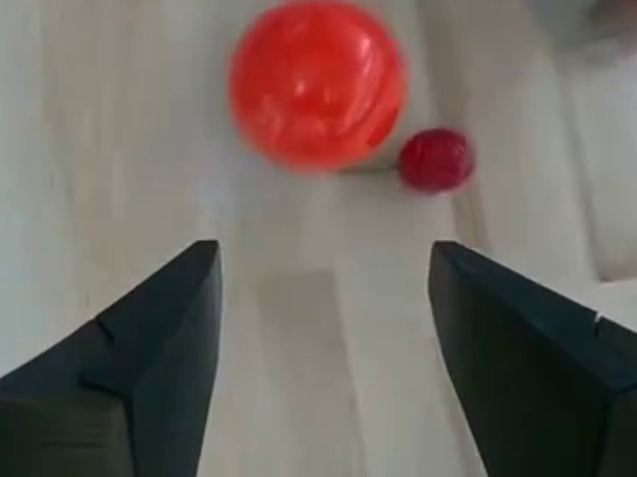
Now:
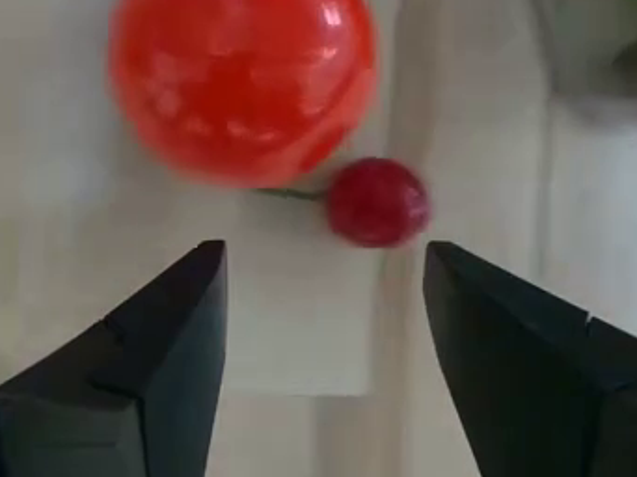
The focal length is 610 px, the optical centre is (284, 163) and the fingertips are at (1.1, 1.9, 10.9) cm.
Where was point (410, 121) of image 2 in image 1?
[449, 96]
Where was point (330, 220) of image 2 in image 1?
[403, 182]
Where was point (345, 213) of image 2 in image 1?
[413, 174]
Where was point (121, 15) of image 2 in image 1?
[234, 77]
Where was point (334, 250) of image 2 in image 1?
[411, 203]
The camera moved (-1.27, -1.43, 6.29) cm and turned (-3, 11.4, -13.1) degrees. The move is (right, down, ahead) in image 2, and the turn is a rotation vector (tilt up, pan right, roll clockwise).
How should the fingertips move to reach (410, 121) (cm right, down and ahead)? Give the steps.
Same point in image 1: (449, 96)
Lens distortion: small
With the camera's turn undone = (449, 96) rotated by (3, -11.4, 13.1) degrees = (339, 91)
Shift in x = 339 - 410 = -71 px
Pixels from centre = 339 - 284 = 55 px
Depth = (focal length * move right - pixels from centre * move ahead) / shift = (610 * (-1.27) - 55 * 6.29) / (-71) = (-774.7 - 345.95) / (-71) = -1120.65 / (-71) = 15.8 cm
Right of the camera = (x - centre x) * depth / focal length = (410 - 284) * 15.8 / 610 = 3.3 cm
Down from the camera = (y - centre y) * depth / focal length = (121 - 163) * 15.8 / 610 = -1.1 cm
From the fingertips = (right, down, depth) - fingertips = (3.3, -1.1, 15.8) - (1.1, 1.9, 10.9) = (2.2, -3.0, 4.9) cm
Between the fingers? no
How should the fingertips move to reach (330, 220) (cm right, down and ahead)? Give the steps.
Same point in image 1: (403, 182)
Lens distortion: small
With the camera's turn undone = (403, 182) rotated by (3, -11.4, 13.1) degrees = (277, 162)
Shift in y = 162 - 220 = -58 px
Pixels from centre = 162 - 163 = -1 px
Depth = (focal length * move down - pixels from centre * move ahead) / shift = (610 * (-1.43) - (-1) * 6.29) / (-58) = (-872.3 - (-6.29)) / (-58) = -866.01 / (-58) = 14.9 cm
Right of the camera = (x - centre x) * depth / focal length = (330 - 284) * 14.9 / 610 = 1.1 cm
Down from the camera = (y - centre y) * depth / focal length = (220 - 163) * 14.9 / 610 = 1.4 cm
From the fingertips = (right, down, depth) - fingertips = (1.1, 1.4, 14.9) - (1.1, 1.9, 10.9) = (0.0, -0.5, 4.0) cm
Between the fingers? no
